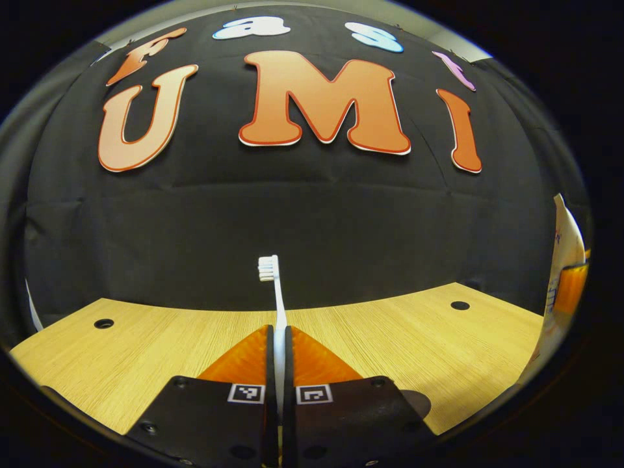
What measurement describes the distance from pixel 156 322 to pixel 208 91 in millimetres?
601

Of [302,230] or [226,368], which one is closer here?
[226,368]

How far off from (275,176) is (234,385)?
38.0 centimetres

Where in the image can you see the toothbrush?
(281, 320)

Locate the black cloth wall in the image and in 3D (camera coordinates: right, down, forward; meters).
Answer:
(279, 214), at (-0.062, -0.043, 0.400)

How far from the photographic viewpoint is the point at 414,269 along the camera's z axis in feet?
1.639

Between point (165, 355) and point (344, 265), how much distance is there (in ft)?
1.382

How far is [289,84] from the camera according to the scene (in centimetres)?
33.4

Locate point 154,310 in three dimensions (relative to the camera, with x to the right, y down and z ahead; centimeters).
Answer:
(-38.3, 21.8, 37.3)

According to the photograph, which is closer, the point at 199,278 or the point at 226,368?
the point at 226,368

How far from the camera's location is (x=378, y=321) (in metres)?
0.402

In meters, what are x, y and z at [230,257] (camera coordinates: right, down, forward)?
(-0.166, 0.055, 0.399)

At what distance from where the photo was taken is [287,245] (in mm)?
417

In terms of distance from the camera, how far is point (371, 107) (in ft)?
1.249

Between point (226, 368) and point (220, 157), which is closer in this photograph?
point (226, 368)

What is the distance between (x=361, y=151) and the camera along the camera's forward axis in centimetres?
40.5

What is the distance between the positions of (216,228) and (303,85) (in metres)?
0.400

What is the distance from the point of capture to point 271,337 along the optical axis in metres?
0.119

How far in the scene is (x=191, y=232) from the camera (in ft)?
1.216
